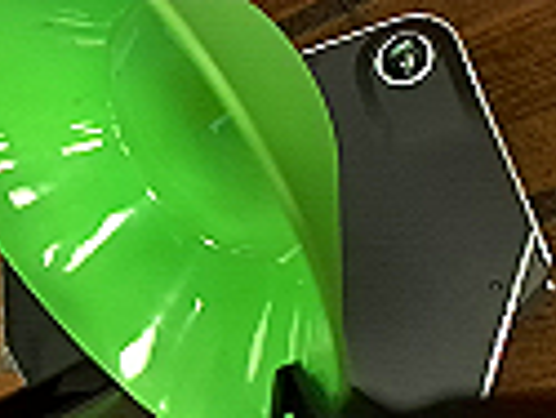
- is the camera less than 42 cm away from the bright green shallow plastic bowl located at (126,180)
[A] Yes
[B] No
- A
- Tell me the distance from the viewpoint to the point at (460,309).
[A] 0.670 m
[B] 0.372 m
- B
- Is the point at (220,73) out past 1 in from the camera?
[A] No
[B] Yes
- B
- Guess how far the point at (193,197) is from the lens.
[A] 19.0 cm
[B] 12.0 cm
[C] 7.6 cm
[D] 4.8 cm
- A
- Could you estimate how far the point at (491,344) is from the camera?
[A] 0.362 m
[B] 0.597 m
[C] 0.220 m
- A
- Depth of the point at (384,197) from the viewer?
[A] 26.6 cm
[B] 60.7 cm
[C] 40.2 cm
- C
